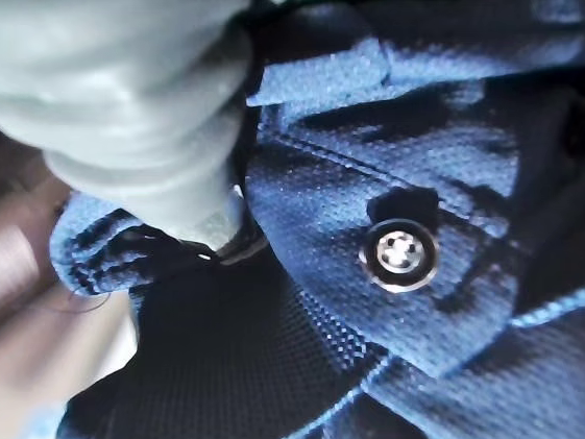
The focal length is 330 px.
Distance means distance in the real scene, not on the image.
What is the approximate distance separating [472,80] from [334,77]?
3.0 cm

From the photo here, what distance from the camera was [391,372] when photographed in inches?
2.83

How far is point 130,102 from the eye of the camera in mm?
58

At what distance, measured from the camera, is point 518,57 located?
0.231ft

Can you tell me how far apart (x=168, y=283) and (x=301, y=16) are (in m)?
0.080

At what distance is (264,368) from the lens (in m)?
0.078

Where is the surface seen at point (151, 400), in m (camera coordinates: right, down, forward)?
(-0.035, 0.045, 0.080)

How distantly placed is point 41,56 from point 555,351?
106mm

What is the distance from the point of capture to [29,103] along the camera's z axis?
58 mm

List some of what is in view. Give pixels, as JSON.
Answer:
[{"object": "button", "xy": [397, 251]}]

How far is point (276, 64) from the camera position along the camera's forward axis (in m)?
0.072

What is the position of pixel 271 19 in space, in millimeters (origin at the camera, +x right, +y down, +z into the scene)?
(-5, -43, 72)

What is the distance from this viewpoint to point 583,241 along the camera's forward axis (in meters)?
0.069

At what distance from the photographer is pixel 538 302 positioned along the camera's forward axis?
6.7 centimetres

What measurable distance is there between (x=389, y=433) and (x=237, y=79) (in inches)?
3.34
